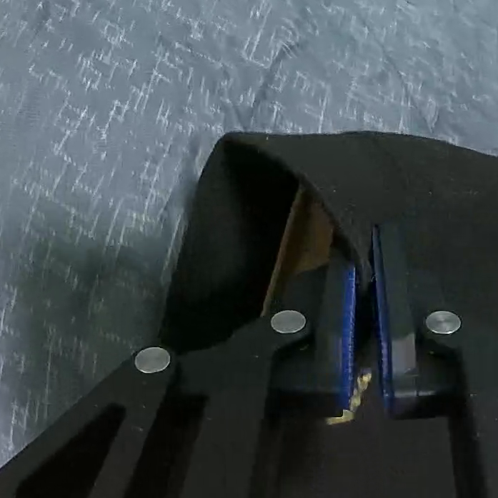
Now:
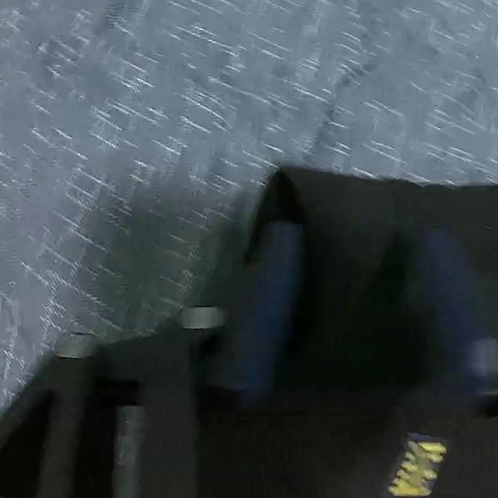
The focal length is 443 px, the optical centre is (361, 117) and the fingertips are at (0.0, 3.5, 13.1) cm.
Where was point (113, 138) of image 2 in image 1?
[95, 82]
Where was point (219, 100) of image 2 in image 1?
[182, 60]
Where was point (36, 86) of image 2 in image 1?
[33, 34]
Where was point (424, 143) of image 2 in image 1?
[344, 108]
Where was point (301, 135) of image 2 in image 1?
[246, 92]
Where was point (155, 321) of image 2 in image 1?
[121, 230]
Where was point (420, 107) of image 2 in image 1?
[341, 81]
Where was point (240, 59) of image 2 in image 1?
[199, 30]
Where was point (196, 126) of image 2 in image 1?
[163, 78]
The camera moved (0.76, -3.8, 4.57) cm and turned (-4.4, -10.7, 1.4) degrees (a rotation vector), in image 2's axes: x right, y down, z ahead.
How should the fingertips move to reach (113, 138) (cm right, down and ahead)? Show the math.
Same point in image 1: (95, 82)
Lens distortion: too large to triangulate
Depth by eye ≈ 15.6 cm
Right of the camera ≈ -9.9 cm
Down from the camera ≈ 0.9 cm
Offset = (right, down, depth) - fingertips = (-9.9, 0.9, 15.6) - (0.0, 3.5, 13.1) = (-9.9, -2.6, 2.5) cm
Would the fingertips close on that exact spot? no
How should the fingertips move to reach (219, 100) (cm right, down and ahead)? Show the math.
Same point in image 1: (182, 60)
Lens distortion: significant, but it mostly cancels in the depth
Without the rotation = (182, 60) rotated by (4.4, 10.7, -1.4) degrees = (269, 32)
Shift in y = 32 - 100 = -68 px
Pixels from centre = 32 - 117 = -85 px
Depth = (focal length * move down - pixels from centre * move ahead) / shift = (443 * (-3.8) - (-85) * 4.57) / (-68) = (-1683.4 - (-388.45)) / (-68) = -1294.95 / (-68) = 19.0 cm
Right of the camera ≈ -6.3 cm
Down from the camera ≈ -0.7 cm
Offset = (right, down, depth) - fingertips = (-6.3, -0.7, 19.0) - (0.0, 3.5, 13.1) = (-6.3, -4.2, 5.9) cm
Would the fingertips close on that exact spot? no
